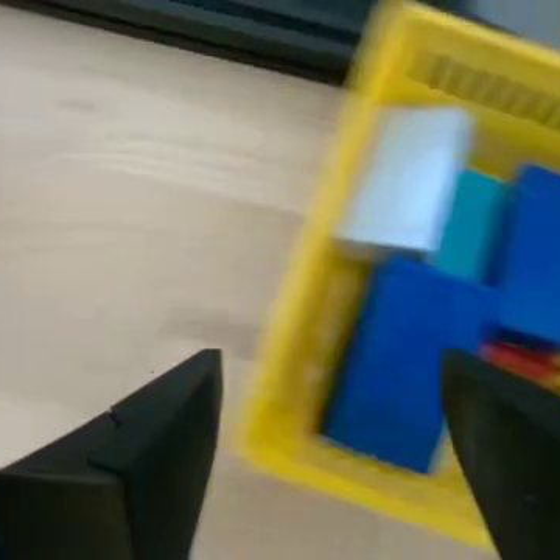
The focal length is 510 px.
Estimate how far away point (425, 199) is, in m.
0.163
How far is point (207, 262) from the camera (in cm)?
20.0
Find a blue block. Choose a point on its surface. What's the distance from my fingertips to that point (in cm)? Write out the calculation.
Where the fingertips would meet: pixel (331, 372), depth ≈ 10.9 cm
Blue block: pixel (428, 313), depth ≈ 15.3 cm
Forward = object depth - fingertip depth = 15.3 - 10.9 = 4.4 cm
Right of the fingertips ≈ 3.4 cm
Down from the fingertips ≈ -1.0 cm
Straight-line distance = sqrt(forward^2 + right^2 + down^2) = sqrt(4.4^2 + 3.4^2 + (-1.0)^2) = 5.6 cm
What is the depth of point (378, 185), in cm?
17.2
